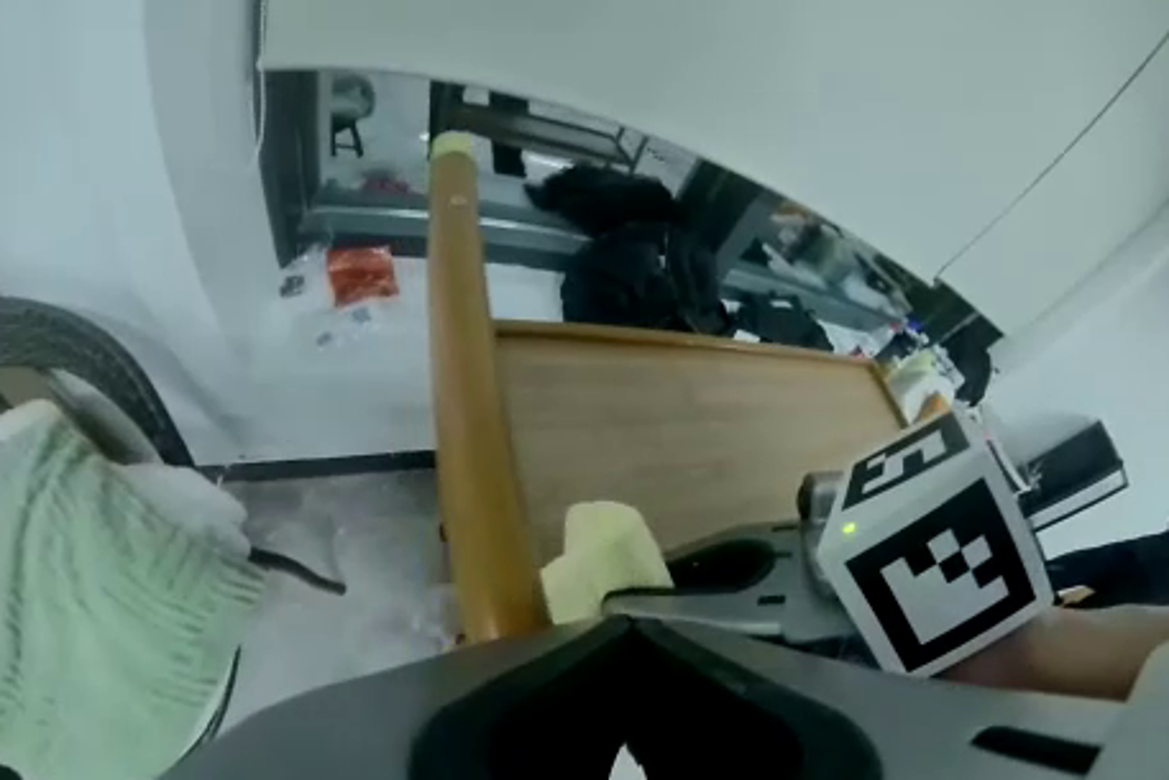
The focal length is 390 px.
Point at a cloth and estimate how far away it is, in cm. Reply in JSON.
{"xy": [610, 551], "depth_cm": 20.0}
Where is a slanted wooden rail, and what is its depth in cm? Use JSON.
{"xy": [469, 400], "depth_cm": 13.1}
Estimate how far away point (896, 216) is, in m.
0.780
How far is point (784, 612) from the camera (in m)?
0.140
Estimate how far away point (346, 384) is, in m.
0.527
